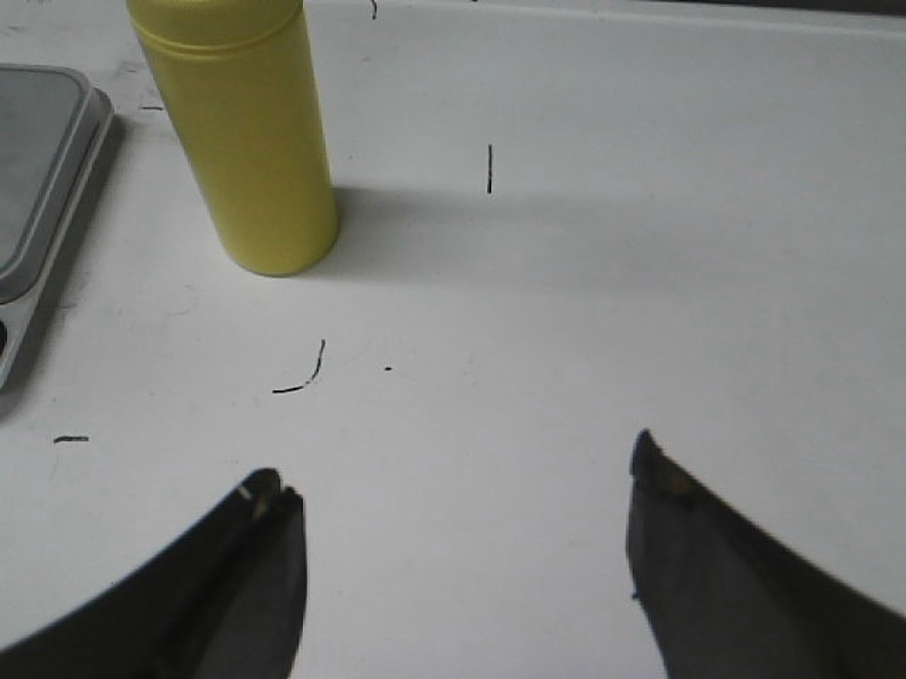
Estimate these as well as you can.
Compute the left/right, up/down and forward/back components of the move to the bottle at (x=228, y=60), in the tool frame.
The fingertips will meet the bottle at (x=228, y=60) after a gripper-frame move of 8.3 cm to the left, 7.1 cm up and 16.8 cm forward.
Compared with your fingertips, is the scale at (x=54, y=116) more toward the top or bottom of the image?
The scale at (x=54, y=116) is closer to the top edge than the fingertips.
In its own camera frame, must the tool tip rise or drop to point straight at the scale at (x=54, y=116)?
In the wrist camera frame, the gripper points at the scale by going up.
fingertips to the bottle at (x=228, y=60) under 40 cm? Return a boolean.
true
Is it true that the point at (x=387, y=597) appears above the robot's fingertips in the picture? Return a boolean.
False.
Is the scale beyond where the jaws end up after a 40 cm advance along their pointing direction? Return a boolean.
false
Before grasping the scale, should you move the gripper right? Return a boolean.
false
